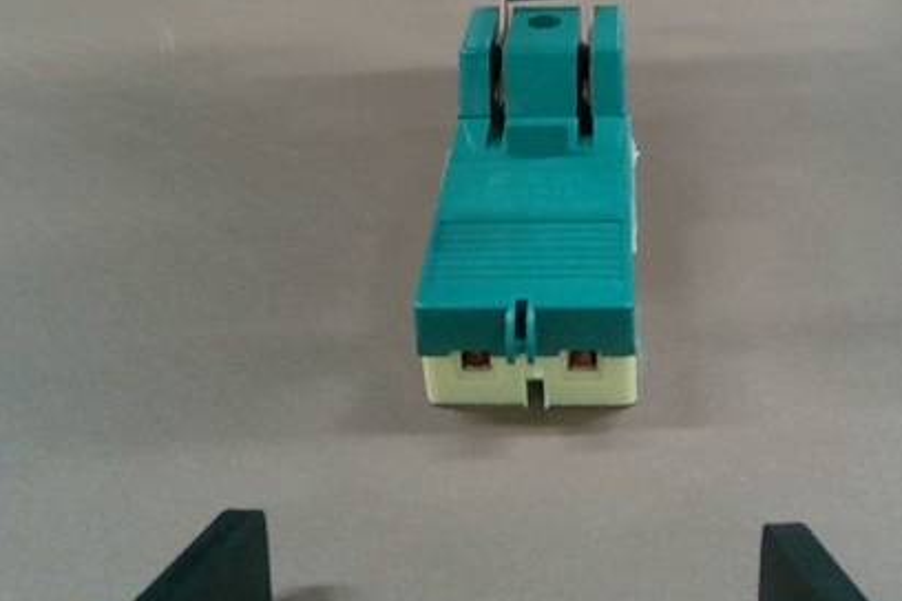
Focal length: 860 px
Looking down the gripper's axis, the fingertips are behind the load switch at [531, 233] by 2.2 centimetres.
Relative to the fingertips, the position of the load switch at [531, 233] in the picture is higher.
